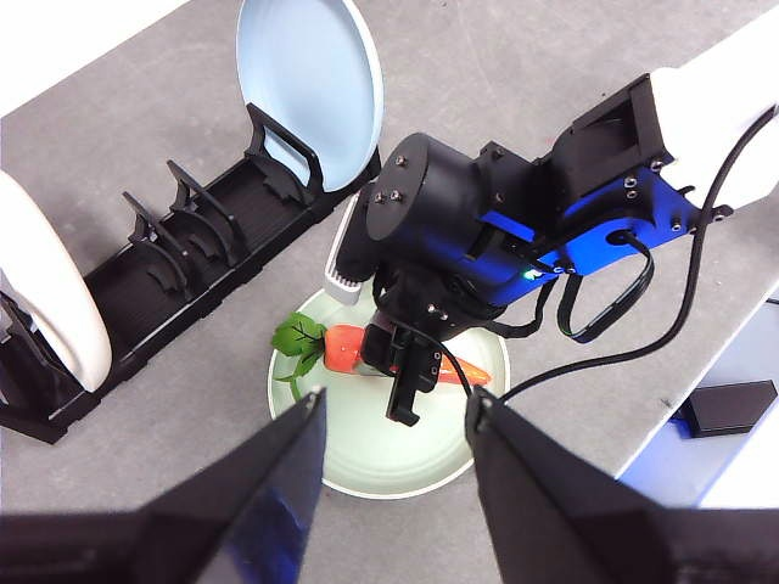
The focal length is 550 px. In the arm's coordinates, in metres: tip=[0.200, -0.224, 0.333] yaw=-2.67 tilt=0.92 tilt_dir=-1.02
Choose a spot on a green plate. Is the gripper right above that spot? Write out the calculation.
Green plate: pixel (377, 456)
Going straight down, the gripper lands at: (446, 563)
Error right in the picture ≈ -0.051 m
Error up in the picture ≈ 0.076 m
Picture right, in the arm's axes = (cos(yaw), sin(yaw)) = (cos(-2.67), sin(-2.67)) = (-0.891, -0.454)
Picture up, in the arm's axes = (-sin(yaw), cos(yaw)) = (0.454, -0.891)
Move = error right · picture right + error up · picture up = -0.051 · (-0.891, -0.454) + 0.076 · (0.454, -0.891) = (0.080, -0.045) m
Goal = tip + move = (0.200, -0.224) + (0.080, -0.045) = (0.280, -0.269) m
Length of the move = √(0.080² + (-0.045)²) = 0.092 m
Lined up (within 0.02 m)? 0.092 ≥ 0.02, so no
